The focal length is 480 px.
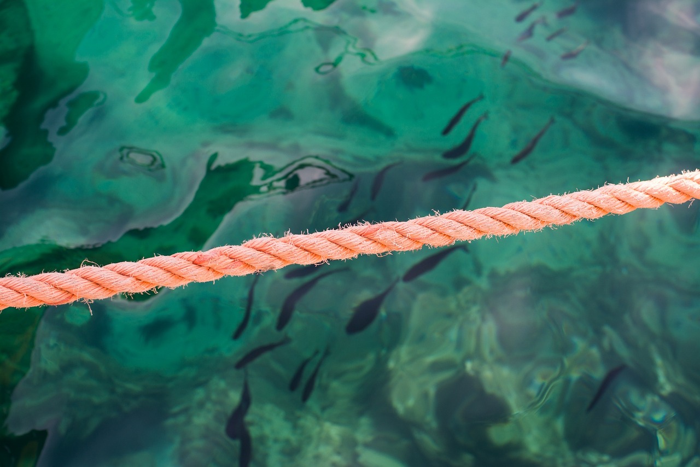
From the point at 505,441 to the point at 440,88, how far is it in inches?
38.0

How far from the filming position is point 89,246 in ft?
4.01

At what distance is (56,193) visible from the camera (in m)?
1.23

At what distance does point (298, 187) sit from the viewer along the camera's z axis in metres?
1.29

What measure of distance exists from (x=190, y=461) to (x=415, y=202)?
0.86 metres

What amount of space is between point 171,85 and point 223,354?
2.46 feet

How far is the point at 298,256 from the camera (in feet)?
3.41

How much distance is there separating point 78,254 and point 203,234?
315mm

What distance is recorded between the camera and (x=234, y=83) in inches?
52.7

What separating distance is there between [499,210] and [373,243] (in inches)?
12.1

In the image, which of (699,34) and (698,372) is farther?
(699,34)

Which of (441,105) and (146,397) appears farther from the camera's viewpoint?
(441,105)

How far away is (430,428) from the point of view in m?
1.17

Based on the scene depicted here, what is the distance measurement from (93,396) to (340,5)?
1.26 metres

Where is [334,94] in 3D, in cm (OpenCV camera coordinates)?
(-4, -40, 136)

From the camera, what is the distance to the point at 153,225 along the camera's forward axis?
1245mm

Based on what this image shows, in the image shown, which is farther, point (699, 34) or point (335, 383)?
point (699, 34)

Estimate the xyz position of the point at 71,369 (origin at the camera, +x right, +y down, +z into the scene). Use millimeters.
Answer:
(-675, 331, 1151)

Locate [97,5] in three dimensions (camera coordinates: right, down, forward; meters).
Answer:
(-0.71, -0.65, 1.35)

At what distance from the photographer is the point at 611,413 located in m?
1.19

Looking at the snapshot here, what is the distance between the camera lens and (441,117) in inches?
53.8
